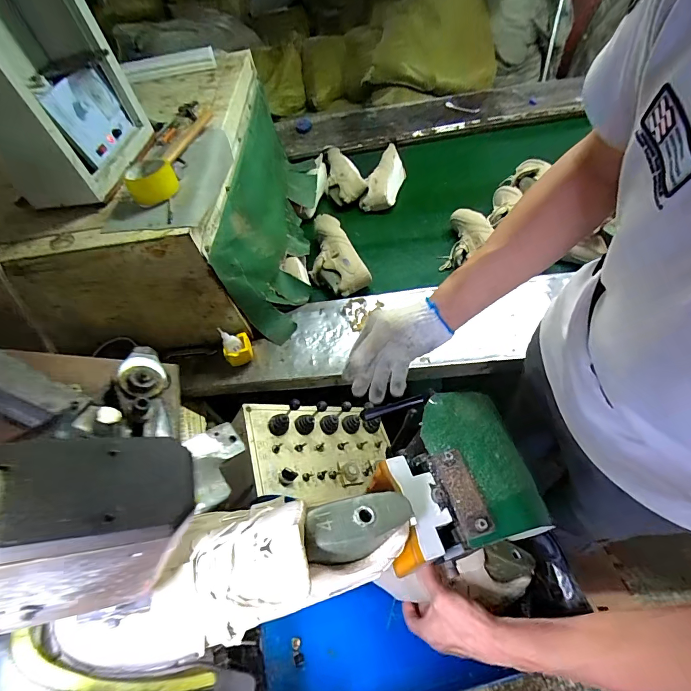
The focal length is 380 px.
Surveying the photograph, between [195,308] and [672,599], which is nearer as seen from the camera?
[195,308]

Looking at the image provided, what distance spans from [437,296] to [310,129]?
126.2cm

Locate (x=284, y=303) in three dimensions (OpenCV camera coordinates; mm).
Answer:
(-160, -110, 994)

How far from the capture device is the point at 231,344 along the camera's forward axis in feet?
2.985

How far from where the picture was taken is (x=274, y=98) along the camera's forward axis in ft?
6.840

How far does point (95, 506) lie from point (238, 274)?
746 mm

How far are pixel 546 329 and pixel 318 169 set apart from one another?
0.993 m

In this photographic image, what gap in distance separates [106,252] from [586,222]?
790 mm

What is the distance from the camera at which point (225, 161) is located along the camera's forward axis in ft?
3.084

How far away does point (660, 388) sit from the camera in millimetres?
306

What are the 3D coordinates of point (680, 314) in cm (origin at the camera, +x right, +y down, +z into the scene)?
(22.2, -2.1, 25.3)

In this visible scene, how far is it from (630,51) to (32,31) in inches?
41.65

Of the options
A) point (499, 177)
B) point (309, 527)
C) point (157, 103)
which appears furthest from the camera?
point (499, 177)

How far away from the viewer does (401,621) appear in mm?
563

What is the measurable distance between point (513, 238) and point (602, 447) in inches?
11.40

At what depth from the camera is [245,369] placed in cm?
92.3

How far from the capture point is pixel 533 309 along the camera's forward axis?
891mm

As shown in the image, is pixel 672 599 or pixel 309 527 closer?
pixel 309 527

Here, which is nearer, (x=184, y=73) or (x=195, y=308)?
(x=195, y=308)

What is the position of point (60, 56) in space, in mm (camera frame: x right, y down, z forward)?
(-605, -614, 810)

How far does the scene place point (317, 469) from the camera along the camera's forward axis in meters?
0.735

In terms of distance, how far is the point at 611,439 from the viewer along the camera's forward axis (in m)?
0.468

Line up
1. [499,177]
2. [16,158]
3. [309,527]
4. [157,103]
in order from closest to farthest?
[309,527] < [16,158] < [157,103] < [499,177]
